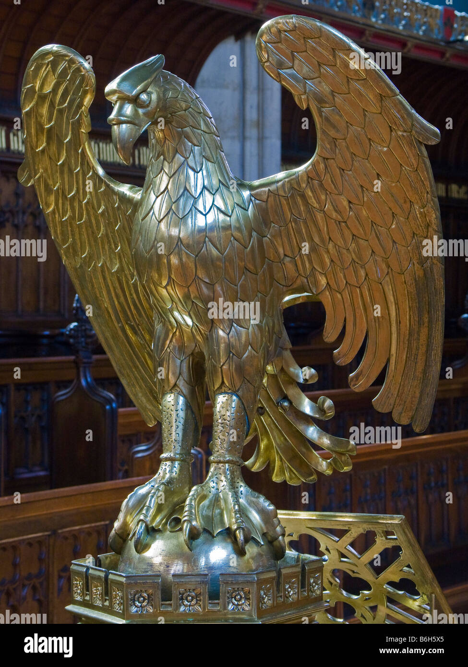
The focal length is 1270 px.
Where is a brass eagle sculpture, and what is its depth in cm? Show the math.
Pixel: (243, 264)
Edges: (159, 56), (283, 552)
Size in the image = sqrt((283 - 159)**2 + (552 - 56)**2) = 511 px
Actual size ~ 68.9 cm
Depth = focal length * actual size / size in the image = 1270 * 68.9 / 511 = 171.2 cm
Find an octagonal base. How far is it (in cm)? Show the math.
Pixel: (197, 593)
Edges: (73, 595), (321, 591)
Size in the image = sqrt((321 - 73)**2 + (595 - 591)**2) = 248 px
Actual size ~ 31.1 cm
Depth = focal length * actual size / size in the image = 1270 * 31.1 / 248 = 159.3 cm
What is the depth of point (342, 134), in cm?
167.0
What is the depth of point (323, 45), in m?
1.643
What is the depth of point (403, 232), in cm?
168.5
